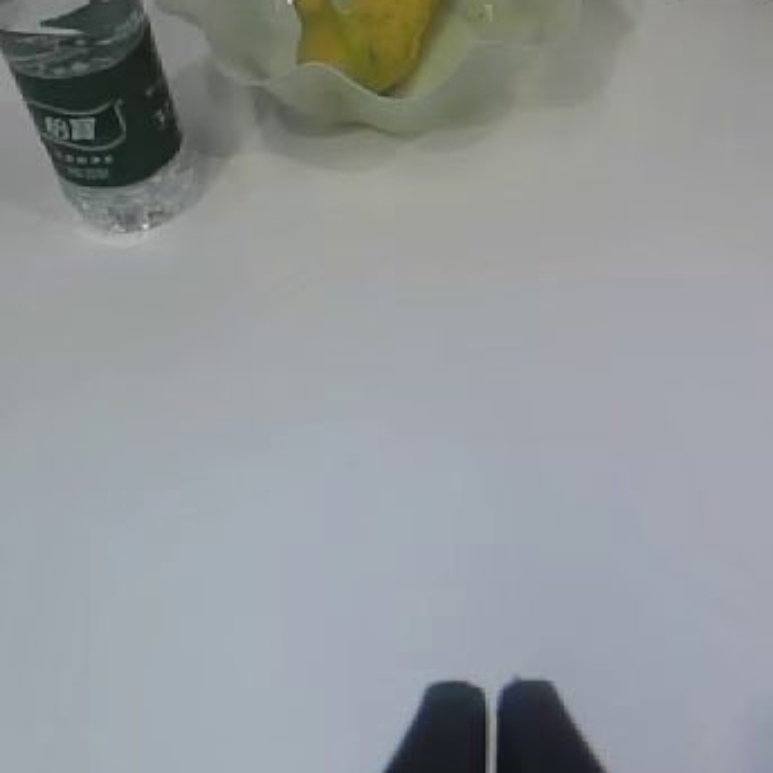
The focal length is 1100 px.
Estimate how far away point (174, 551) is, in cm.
40.0
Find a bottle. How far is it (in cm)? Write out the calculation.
Location: (70, 25)
Endpoints: (31, 111), (159, 56)
Span in the image = √((159 - 31)² + (111 - 56)²) = 139 px
Physical span ≈ 5.7 cm
Depth = focal length · physical span / span in the image = 1100 · 5.7 / 139 = 45.1 cm
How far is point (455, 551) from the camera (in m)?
0.392
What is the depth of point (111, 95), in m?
0.453
